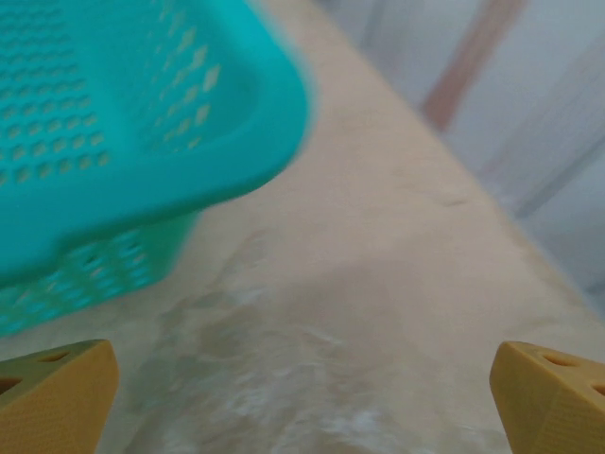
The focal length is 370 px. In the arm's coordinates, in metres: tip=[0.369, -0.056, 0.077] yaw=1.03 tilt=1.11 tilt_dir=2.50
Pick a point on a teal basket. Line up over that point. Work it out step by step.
Teal basket: pixel (149, 111)
Spot straight below the gripper: (271, 408)
Offset right in the picture: about -0.070 m
Offset up in the picture: about 0.120 m
Picture right, in the arm's axes = (cos(yaw), sin(yaw)) = (cos(1.03), sin(1.03)) = (0.515, 0.857)
Picture up, in the arm's axes = (-sin(yaw), cos(yaw)) = (-0.857, 0.515)
Move = offset right * picture right + offset up * picture up = -0.070 * (0.515, 0.857) + 0.120 * (-0.857, 0.515) = (-0.139, 0.002) m
Target = tip + move = (0.369, -0.056) + (-0.139, 0.002) = (0.230, -0.054) m
Distance to move = sqrt((-0.139)^2 + 0.002^2) = 0.139 m
Lined up before moving (within 0.02 m)? 0.139 >= 0.02, so no
